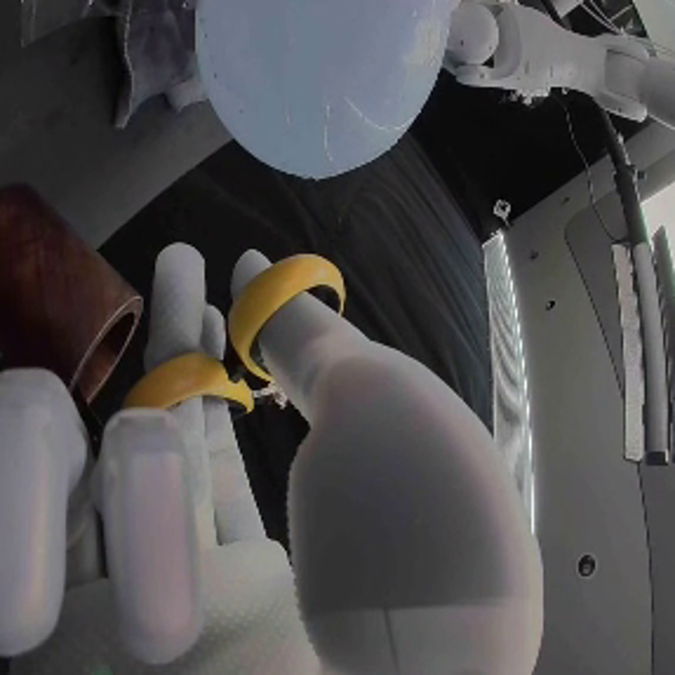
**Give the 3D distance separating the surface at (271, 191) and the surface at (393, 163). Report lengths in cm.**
Around 110.8 cm.

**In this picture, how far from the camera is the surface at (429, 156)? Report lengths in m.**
Roughly 2.495 m from the viewpoint.

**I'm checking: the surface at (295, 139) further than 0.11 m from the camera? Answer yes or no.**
Yes.

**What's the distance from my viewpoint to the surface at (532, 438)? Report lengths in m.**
That's 1.469 m.

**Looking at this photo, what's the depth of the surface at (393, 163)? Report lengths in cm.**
I'd say 181.9 cm.

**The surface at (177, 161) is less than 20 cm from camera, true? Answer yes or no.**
No.

